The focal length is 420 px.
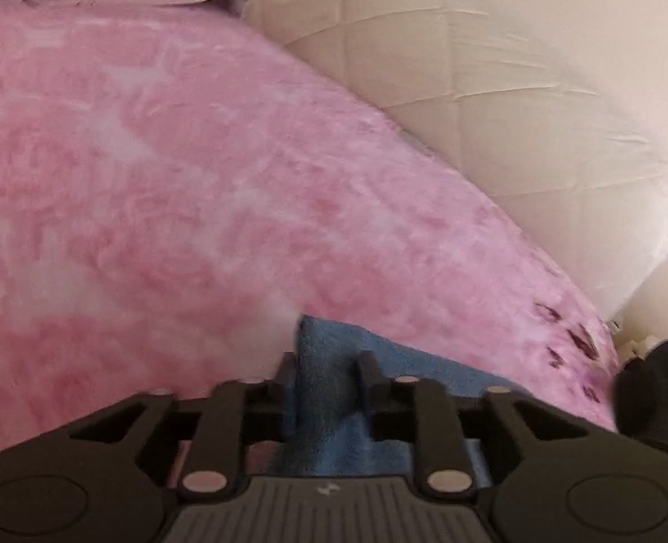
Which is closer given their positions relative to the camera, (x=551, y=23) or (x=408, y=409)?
(x=408, y=409)

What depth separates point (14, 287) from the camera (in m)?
0.155

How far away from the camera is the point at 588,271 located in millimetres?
555

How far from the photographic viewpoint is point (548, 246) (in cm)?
56.5

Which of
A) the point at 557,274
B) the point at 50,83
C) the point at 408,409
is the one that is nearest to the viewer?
the point at 408,409

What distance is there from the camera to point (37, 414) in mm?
127

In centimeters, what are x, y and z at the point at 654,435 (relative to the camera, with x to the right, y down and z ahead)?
(32.6, 17.0, 30.7)

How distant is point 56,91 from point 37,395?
0.868 feet

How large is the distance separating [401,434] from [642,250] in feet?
2.113

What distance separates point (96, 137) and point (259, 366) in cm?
20.7

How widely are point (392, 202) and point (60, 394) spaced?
0.348 meters

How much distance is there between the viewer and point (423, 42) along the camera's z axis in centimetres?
57.1

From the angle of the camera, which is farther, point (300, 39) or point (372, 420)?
point (300, 39)

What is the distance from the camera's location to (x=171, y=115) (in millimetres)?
331

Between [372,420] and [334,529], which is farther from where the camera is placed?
[372,420]

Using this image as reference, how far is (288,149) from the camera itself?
1.279 feet

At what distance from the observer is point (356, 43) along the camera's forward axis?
60.6cm

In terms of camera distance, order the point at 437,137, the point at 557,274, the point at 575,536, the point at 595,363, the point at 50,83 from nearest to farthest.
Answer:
the point at 575,536, the point at 50,83, the point at 595,363, the point at 557,274, the point at 437,137

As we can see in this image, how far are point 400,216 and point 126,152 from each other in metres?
0.257

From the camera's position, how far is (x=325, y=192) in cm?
36.5

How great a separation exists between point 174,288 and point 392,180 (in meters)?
0.308

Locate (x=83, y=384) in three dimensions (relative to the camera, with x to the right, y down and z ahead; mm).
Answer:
(-105, 48, 148)

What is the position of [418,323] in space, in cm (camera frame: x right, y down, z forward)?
(6.1, 3.7, 29.6)
